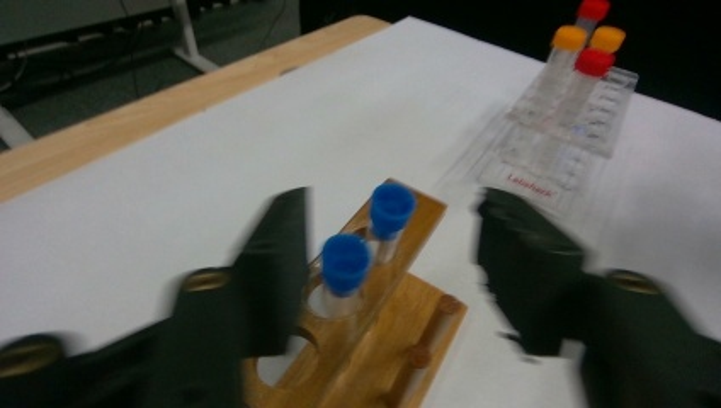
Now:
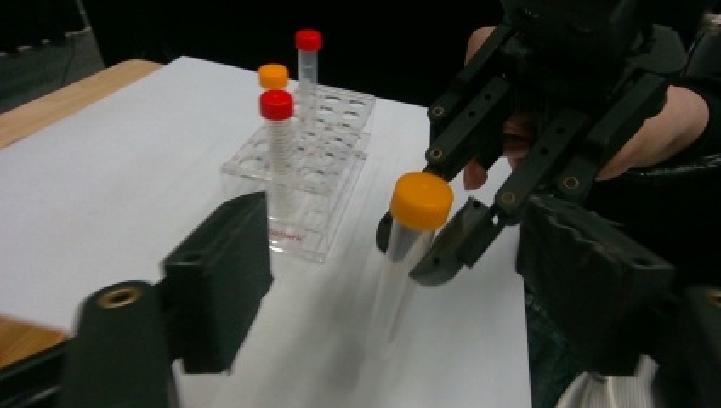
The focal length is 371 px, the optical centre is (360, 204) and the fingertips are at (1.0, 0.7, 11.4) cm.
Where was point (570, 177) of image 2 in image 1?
out of view
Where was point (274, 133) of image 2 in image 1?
[579, 89]
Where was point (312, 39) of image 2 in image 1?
[599, 9]
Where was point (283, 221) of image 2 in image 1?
[539, 174]
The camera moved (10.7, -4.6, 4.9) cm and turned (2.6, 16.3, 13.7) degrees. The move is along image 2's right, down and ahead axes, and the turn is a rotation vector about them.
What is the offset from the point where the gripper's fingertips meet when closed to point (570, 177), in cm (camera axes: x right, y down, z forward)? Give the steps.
In image 1: out of view, so can't triangulate
Estimated depth ≈ 13.8 cm
Right of the camera = (x - centre x) · depth / focal length = (570 - 360) · 13.8 / 371 = 7.8 cm
Down from the camera = (y - centre y) · depth / focal length = (177 - 204) · 13.8 / 371 = -1.0 cm
From the fingertips = (right, down, depth) - fingertips = (7.8, -1.0, 13.8) - (1.0, 0.7, 11.4) = (6.8, -1.7, 2.4) cm
Is that point where the fingertips would close? no
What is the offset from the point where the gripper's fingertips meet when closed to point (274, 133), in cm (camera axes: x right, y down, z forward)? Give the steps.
In image 1: (579, 89)
Lens distortion: small
Without the rotation = (579, 89) rotated by (-2.6, -16.3, -13.7) degrees = (427, 87)
Shift in x = 427 - 274 = 153 px
Pixels from centre = 427 - 360 = 67 px
Depth = (focal length · move right - pixels from centre · move ahead) / shift = (371 · 10.7 - 67 · 4.9) / 153 = (3969.7 - 328.3) / 153 = 3641.4 / 153 = 23.8 cm
Right of the camera = (x - centre x) · depth / focal length = (274 - 360) · 23.8 / 371 = -5.5 cm
Down from the camera = (y - centre y) · depth / focal length = (133 - 204) · 23.8 / 371 = -4.6 cm
From the fingertips = (right, down, depth) - fingertips = (-5.5, -4.6, 23.8) - (1.0, 0.7, 11.4) = (-6.5, -5.3, 12.4) cm
Is that point where the fingertips would close? no
